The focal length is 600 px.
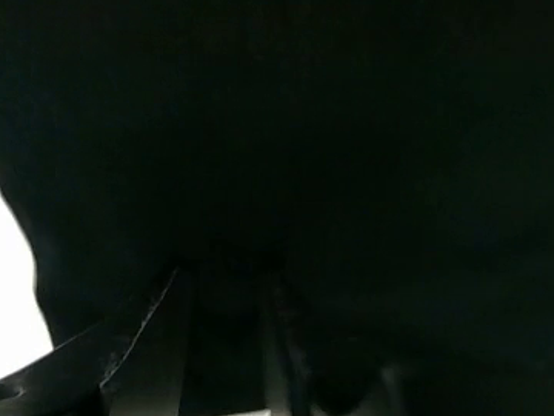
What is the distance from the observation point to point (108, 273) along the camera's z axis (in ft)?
0.493

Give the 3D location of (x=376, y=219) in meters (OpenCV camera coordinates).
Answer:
(0.025, 0.003, 0.156)

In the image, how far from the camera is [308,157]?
0.146 meters

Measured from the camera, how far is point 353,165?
0.148 metres

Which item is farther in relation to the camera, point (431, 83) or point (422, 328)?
point (422, 328)

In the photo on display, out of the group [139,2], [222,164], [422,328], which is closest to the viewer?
[139,2]

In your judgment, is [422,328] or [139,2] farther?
[422,328]

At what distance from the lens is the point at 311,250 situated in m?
0.157

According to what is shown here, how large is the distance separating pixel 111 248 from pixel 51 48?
0.165 ft

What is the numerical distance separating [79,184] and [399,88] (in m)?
0.078

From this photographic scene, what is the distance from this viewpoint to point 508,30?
136mm

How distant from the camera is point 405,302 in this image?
17.2 centimetres

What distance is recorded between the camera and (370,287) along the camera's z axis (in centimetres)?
16.6

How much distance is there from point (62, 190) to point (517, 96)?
0.362 ft

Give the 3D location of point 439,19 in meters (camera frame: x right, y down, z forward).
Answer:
(0.035, -0.041, 0.133)

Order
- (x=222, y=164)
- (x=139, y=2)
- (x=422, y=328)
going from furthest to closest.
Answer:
(x=422, y=328) → (x=222, y=164) → (x=139, y=2)

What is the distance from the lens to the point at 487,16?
0.134 m

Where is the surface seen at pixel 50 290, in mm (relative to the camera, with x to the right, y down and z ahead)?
(-58, 21, 151)

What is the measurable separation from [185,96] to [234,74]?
0.012 meters

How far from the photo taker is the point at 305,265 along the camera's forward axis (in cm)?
15.9

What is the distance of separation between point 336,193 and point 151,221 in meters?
0.046

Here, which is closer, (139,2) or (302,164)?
(139,2)
